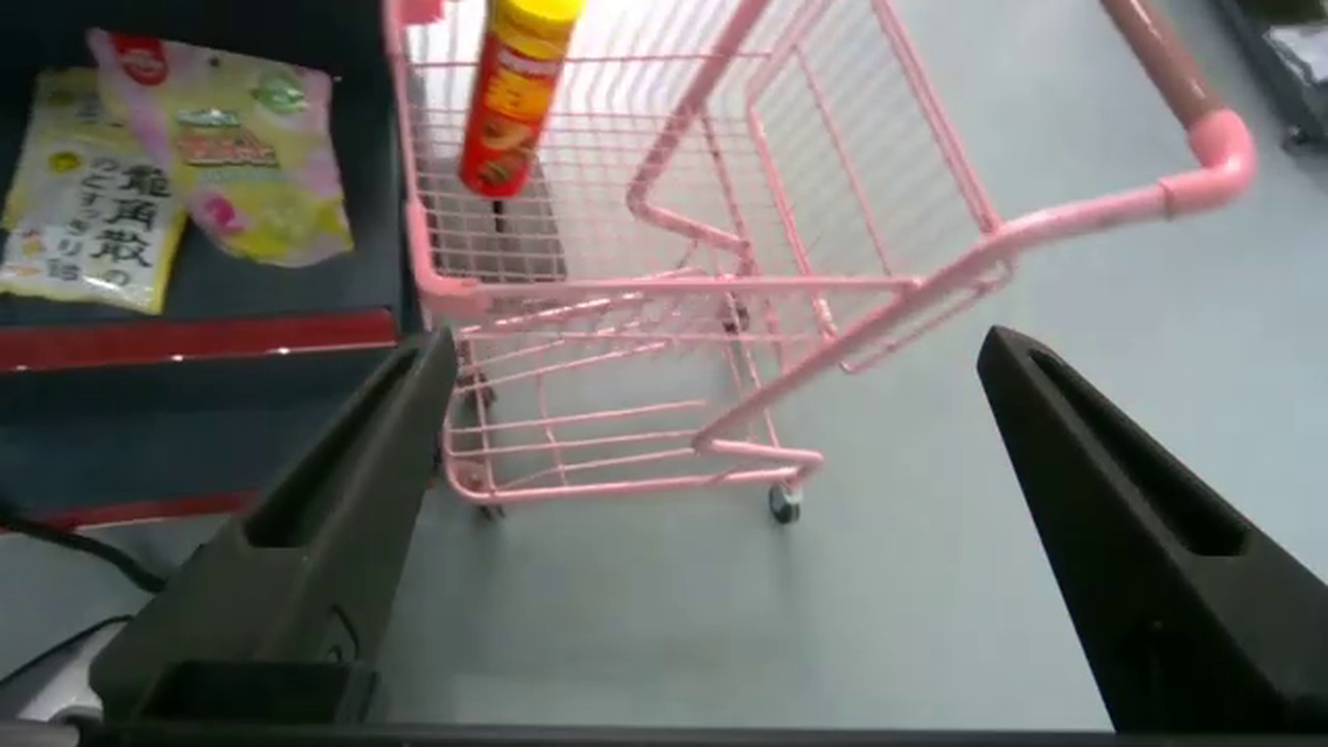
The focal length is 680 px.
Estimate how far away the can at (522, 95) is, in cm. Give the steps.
Physical size ≈ 6.0 cm
Edge pixels: (475, 87), (551, 101)
Size in pixels = √((551 - 475)² + (101 - 87)²) = 77 px
Depth = focal length × physical size / size in pixels = 680 × 6.0 / 77 = 53.0 cm
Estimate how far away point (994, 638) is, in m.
1.225
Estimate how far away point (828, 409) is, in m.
1.321
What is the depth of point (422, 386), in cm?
10.9
